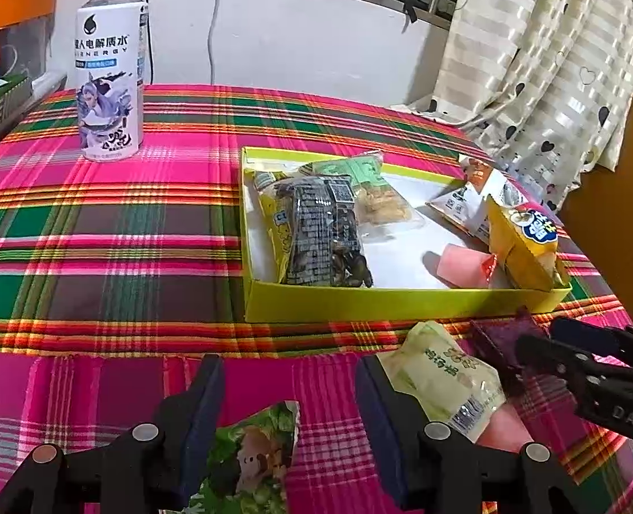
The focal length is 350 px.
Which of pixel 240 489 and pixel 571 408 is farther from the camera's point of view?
pixel 571 408

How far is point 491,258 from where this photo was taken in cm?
22.9

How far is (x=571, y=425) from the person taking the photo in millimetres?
187

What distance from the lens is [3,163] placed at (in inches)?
9.72

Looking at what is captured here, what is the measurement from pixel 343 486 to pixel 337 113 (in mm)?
500

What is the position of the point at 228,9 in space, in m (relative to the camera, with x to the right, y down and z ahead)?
(-0.163, -0.505, 0.565)

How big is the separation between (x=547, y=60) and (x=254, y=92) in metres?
0.732

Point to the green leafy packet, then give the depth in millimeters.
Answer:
[249, 481], 108 millimeters

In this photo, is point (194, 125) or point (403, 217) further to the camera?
point (194, 125)

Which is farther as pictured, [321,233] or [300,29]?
[300,29]

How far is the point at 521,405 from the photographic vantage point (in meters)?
0.194

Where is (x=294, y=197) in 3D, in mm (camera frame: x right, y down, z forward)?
(-12, -33, 191)

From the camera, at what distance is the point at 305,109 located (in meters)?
0.492

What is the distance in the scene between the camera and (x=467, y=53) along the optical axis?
0.588 meters

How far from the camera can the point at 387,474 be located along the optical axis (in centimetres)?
7.4

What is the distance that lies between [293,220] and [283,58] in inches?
24.73

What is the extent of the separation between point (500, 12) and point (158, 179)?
28.27 inches

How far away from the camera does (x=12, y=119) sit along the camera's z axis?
35.0cm
